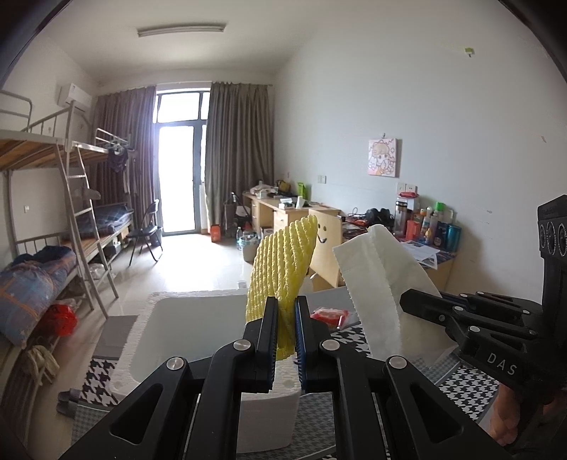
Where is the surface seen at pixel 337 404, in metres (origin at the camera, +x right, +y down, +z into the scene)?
(0.017, 0.050, 0.054)

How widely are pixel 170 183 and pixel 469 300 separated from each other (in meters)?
3.947

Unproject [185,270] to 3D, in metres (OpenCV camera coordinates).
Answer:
(-1.151, 0.279, 2.320)

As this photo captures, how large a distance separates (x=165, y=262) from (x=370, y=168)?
252.6 cm

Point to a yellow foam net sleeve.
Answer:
(281, 264)

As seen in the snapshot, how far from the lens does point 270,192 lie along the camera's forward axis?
2875 millimetres

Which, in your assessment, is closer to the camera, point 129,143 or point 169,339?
point 169,339

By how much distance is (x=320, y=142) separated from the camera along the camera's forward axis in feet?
7.380

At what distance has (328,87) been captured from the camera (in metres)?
1.906

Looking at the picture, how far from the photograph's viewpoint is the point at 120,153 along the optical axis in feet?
6.416

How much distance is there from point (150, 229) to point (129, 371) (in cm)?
295.5

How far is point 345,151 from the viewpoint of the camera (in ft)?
6.160

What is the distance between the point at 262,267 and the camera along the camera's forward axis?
0.157 meters

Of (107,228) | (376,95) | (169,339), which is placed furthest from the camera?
(107,228)

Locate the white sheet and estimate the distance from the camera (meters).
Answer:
(375, 282), 0.161 meters

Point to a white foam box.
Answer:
(185, 328)

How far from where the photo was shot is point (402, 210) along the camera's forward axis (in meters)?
1.194

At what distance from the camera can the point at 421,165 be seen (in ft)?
3.807

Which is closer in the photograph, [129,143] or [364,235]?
[364,235]

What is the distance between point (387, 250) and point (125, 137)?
13.181 feet
